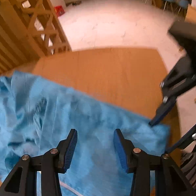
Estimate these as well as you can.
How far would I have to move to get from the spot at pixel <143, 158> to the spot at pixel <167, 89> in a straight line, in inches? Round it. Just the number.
4
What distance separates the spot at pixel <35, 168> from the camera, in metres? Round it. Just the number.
0.05
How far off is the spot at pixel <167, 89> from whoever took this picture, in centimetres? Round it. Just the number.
10
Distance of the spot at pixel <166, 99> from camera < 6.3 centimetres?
No
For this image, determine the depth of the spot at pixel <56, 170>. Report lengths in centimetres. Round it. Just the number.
5
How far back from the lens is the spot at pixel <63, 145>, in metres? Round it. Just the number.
0.08
